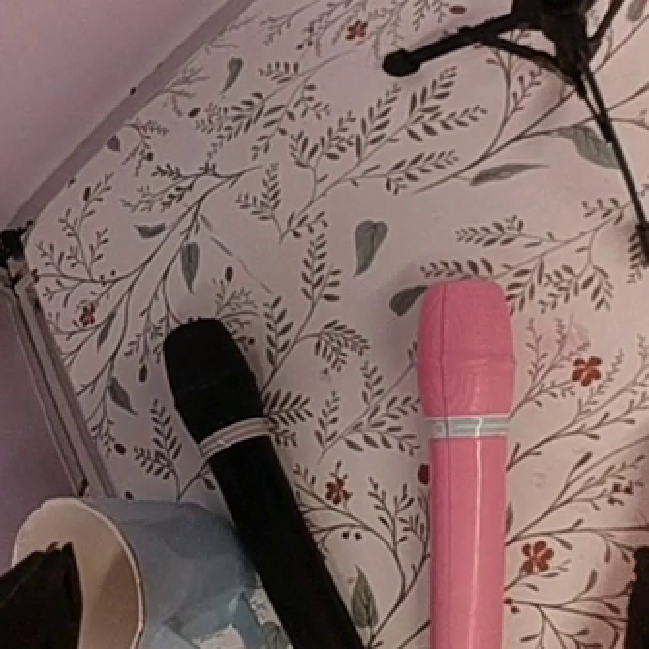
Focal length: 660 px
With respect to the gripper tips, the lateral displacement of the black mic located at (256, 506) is 4 cm to the left.
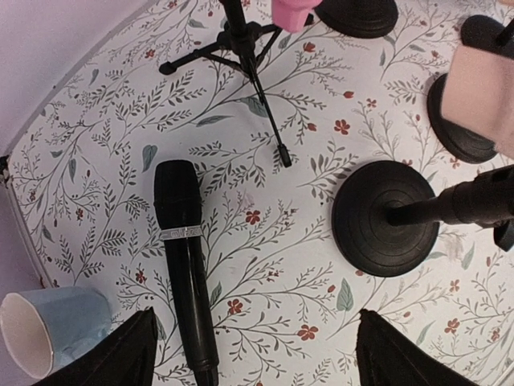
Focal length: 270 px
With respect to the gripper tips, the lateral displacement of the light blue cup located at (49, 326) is 17 cm to the left.
